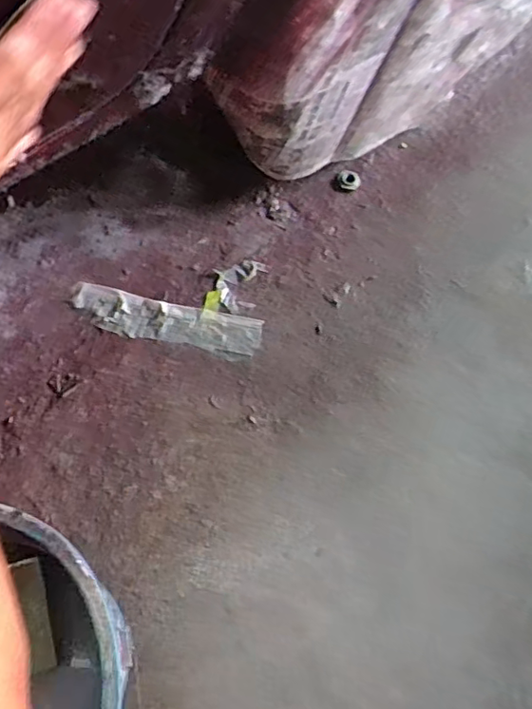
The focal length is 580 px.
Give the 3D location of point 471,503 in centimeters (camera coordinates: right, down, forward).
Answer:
(27.4, 19.8, 77.6)

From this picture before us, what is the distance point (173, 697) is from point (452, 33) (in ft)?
2.602

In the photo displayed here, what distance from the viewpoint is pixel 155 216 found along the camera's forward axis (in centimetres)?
80.2

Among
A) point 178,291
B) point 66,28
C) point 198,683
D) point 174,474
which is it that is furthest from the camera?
point 178,291

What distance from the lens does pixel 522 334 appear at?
0.772m

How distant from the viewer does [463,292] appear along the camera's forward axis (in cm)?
74.8

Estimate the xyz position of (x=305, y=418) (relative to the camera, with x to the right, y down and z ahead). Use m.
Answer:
(0.050, 0.081, 0.731)

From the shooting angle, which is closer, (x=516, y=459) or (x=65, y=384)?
(x=516, y=459)

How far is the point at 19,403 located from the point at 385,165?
1.919 feet

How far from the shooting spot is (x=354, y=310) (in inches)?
30.52

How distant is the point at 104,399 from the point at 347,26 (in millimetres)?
492

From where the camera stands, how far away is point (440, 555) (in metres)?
0.786

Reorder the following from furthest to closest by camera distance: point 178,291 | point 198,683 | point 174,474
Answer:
point 178,291, point 174,474, point 198,683

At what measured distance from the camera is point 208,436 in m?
0.717

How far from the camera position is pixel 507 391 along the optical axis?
0.752 metres

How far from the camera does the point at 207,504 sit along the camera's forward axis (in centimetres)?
68.1

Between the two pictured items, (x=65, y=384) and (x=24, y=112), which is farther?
(x=65, y=384)

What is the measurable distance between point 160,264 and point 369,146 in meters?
0.329

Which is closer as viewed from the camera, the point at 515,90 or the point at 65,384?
the point at 65,384

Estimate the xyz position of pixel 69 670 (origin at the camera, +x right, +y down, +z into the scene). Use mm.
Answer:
(-166, 268, 490)

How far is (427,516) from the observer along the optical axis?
2.376ft

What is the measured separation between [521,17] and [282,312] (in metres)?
0.496

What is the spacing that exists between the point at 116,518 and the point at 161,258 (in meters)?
0.342
